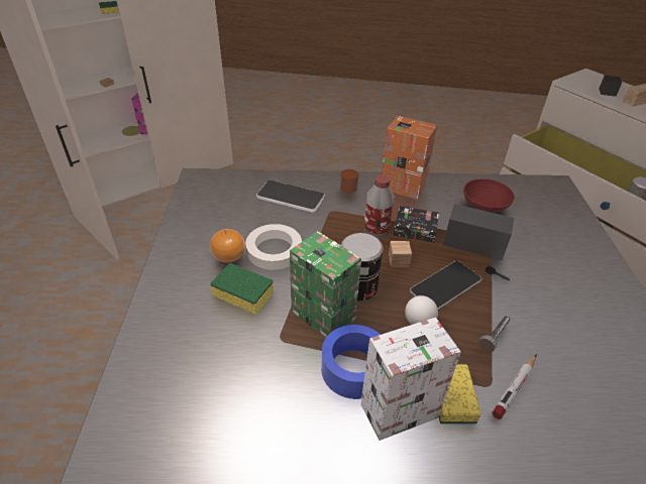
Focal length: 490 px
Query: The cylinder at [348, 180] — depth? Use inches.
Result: About 45.6 inches
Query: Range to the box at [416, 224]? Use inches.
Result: About 41.3 inches
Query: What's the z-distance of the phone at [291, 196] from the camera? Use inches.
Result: About 45.3 inches
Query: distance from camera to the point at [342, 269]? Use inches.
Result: About 30.1 inches
